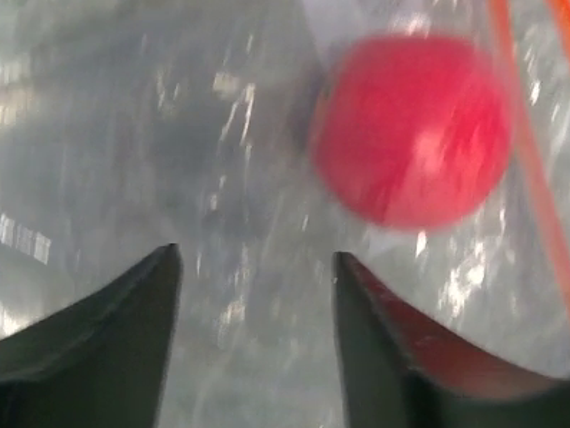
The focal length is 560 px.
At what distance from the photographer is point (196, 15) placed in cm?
22.2

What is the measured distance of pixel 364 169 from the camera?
0.195m

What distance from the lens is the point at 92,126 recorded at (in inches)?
8.57

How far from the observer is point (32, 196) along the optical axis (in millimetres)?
216

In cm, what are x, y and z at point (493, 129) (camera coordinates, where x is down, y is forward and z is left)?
(-2.9, 19.5, -7.2)

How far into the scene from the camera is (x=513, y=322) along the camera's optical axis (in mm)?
317

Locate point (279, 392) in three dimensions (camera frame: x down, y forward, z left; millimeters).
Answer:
(86, 274, 3)

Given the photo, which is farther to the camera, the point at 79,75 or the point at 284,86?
the point at 284,86

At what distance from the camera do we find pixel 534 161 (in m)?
0.298

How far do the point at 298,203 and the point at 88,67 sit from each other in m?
0.106

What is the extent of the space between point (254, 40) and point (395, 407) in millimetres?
189

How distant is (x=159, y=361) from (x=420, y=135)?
11.2cm

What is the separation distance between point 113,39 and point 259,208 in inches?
3.64

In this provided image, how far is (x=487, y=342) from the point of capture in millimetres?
314

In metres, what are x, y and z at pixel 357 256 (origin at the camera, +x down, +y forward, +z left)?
(0.021, 0.273, -0.035)

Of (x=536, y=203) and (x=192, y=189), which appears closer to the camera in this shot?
(x=192, y=189)

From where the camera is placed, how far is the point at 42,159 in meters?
0.214

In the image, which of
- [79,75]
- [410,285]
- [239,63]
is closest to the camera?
[79,75]

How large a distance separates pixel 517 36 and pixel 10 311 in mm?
265

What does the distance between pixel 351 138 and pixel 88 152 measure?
0.341 ft

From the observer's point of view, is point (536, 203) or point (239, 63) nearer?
point (239, 63)

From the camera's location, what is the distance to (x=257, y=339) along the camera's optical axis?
263 millimetres

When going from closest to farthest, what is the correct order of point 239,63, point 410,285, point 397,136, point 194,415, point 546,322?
point 397,136 → point 239,63 → point 194,415 → point 410,285 → point 546,322
